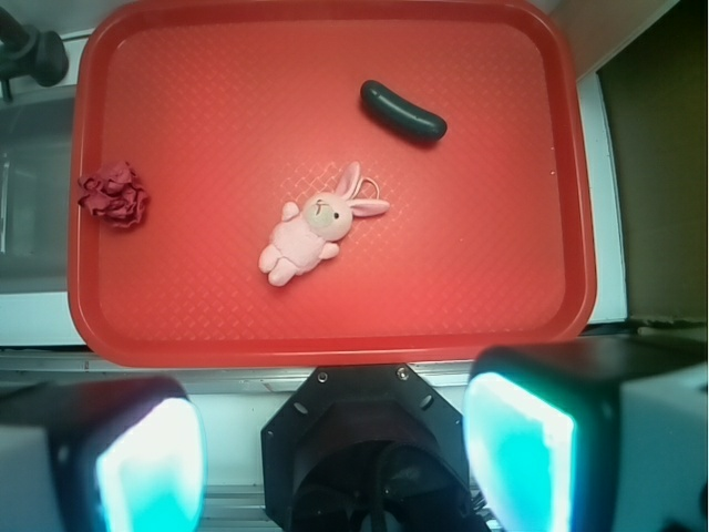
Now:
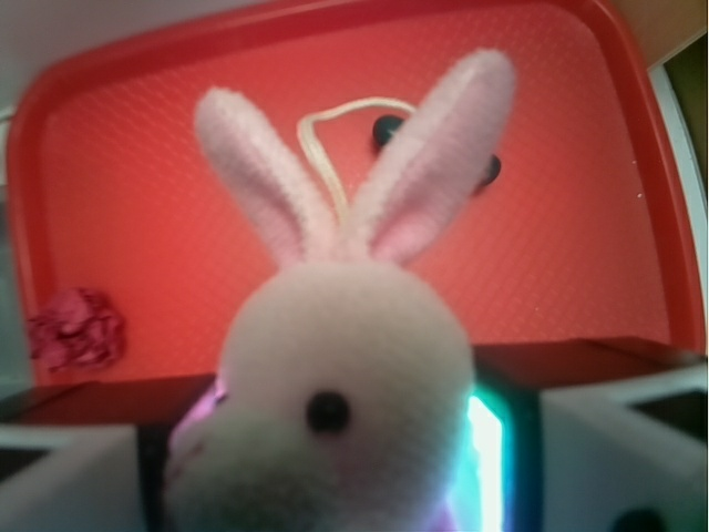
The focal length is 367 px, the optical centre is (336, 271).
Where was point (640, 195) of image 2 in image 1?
[553, 173]
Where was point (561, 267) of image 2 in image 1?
[483, 213]
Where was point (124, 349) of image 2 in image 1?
[145, 219]
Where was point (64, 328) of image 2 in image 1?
[110, 185]
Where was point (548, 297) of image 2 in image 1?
[471, 233]
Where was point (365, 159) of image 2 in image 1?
[352, 111]
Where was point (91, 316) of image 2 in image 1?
[130, 182]
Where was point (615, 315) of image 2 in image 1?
[520, 256]
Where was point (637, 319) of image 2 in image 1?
[538, 263]
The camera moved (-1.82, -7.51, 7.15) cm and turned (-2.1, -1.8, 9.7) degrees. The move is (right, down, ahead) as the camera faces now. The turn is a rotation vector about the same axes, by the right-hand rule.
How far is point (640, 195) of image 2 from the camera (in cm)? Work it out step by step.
In image 1: (553, 173)
Lens distortion: too large to triangulate
Depth by eye ≈ 21.6 cm
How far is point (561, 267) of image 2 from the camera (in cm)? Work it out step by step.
In image 1: (483, 213)
Lens distortion: small
Corrected for the turn = (483, 213) rotated by (2.1, 1.8, -9.7) degrees = (484, 173)
Parallax in y = 173 − 267 = -94 px
Pixels from centre = 173 − 271 = -98 px
Depth = (focal length × move down − pixels from centre × move ahead) ÷ parallax = (367 × (-7.51) − (-98) × 7.15) ÷ (-94) = (-2756.17 − (-700.7)) ÷ (-94) = -2055.47 ÷ (-94) = 21.9 cm
